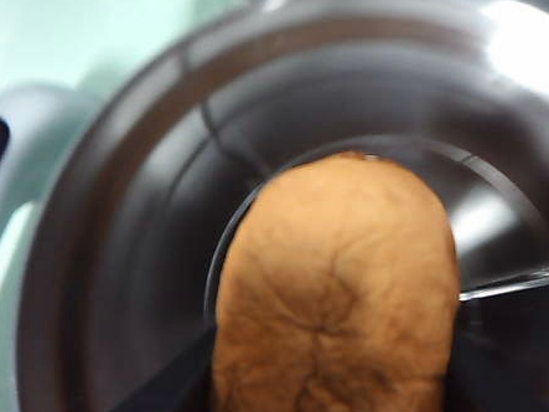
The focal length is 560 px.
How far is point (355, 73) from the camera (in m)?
0.140
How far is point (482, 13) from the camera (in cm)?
12.2
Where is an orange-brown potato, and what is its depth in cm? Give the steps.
Position in the image: (338, 303)
Edge pixels: (218, 327), (450, 339)
Span in pixels = √((450 - 218)² + (339 - 327)²) = 232 px
Physical span ≈ 4.3 cm
Depth = focal length × physical span / span in pixels = 560 × 4.3 / 232 = 10.4 cm
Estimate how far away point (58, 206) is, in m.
0.132
